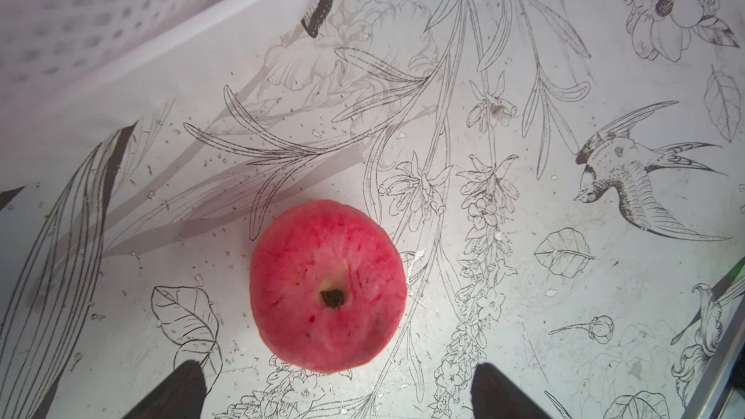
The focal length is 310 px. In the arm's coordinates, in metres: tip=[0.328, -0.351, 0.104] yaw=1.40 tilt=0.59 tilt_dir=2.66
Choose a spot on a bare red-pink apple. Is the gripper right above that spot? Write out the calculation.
Bare red-pink apple: pixel (328, 278)
Spot straight below the gripper: (328, 352)
Offset right in the picture ~ 0.000 m
Offset up in the picture ~ 0.025 m
Picture right, in the arm's axes = (cos(yaw), sin(yaw)) = (cos(1.40), sin(1.40)) = (0.170, 0.985)
Picture up, in the arm's axes = (-sin(yaw), cos(yaw)) = (-0.985, 0.170)
Move = offset right * picture right + offset up * picture up = 0.000 * (0.170, 0.985) + 0.025 * (-0.985, 0.170) = (-0.025, 0.004) m
Goal = tip + move = (0.328, -0.351) + (-0.025, 0.004) = (0.303, -0.347) m
Length of the move = sqrt((-0.025)**2 + 0.004**2) = 0.025 m
Lined up (within 0.02 m)? 0.025 >= 0.02, so no
